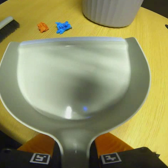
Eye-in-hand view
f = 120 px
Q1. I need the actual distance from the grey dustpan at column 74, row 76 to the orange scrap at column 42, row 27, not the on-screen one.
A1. 24.7cm

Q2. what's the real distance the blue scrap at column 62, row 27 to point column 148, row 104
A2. 32.5cm

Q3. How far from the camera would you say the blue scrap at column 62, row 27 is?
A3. 29.0cm

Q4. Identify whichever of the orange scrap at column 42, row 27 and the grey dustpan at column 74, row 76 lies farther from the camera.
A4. the orange scrap

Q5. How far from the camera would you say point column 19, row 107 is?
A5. 13.2cm

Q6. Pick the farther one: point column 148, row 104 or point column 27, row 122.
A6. point column 148, row 104

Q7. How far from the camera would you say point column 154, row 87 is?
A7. 24.5cm

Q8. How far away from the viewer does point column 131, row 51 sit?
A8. 16.6cm

